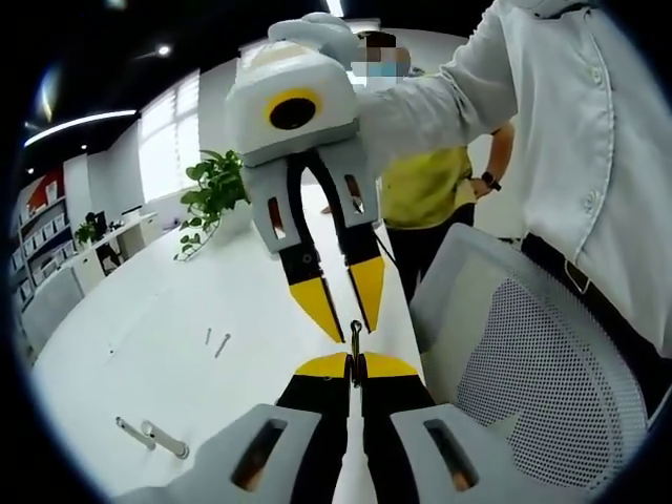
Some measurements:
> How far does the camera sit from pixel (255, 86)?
68 mm
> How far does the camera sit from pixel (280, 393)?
221 mm
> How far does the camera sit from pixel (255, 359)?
267 mm
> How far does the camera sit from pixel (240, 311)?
366 mm
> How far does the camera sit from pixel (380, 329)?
318 mm
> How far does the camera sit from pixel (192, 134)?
2104 mm
